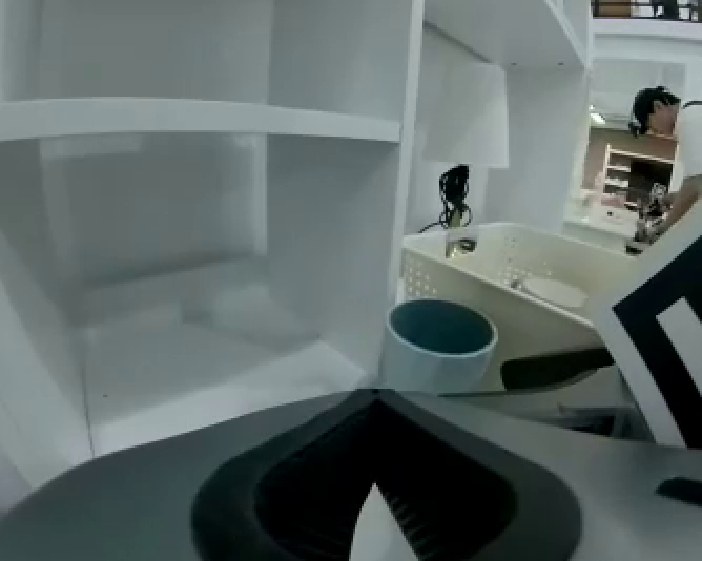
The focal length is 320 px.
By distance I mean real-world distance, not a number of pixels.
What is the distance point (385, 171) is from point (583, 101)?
734mm

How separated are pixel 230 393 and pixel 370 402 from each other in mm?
234

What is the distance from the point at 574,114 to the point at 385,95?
0.715 metres

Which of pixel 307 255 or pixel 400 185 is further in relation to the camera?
pixel 307 255

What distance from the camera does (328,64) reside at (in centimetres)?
26.2

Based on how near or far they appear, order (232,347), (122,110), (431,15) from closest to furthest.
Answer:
(122,110), (232,347), (431,15)

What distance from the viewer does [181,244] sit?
0.379m

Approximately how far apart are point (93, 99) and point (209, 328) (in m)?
0.315

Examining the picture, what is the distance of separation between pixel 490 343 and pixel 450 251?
0.693 feet

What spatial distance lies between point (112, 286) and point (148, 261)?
5.2cm

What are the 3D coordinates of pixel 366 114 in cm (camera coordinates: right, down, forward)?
(1.2, -14.0, 24.4)

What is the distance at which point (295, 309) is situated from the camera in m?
0.414

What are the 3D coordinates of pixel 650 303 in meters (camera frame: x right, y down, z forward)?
(0.072, 0.008, 0.060)

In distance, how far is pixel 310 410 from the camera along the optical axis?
0.323ft

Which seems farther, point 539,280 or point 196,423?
point 539,280

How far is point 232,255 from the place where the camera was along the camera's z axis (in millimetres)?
430

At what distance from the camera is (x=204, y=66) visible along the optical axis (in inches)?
11.83

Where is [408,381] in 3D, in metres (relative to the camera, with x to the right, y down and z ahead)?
(0.038, 0.068, 0.208)

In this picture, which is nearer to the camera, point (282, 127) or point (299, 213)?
point (282, 127)

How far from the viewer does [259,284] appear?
0.454 m

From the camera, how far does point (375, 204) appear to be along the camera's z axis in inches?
10.40

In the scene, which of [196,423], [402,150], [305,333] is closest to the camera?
[402,150]

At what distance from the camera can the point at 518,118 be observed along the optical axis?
727mm
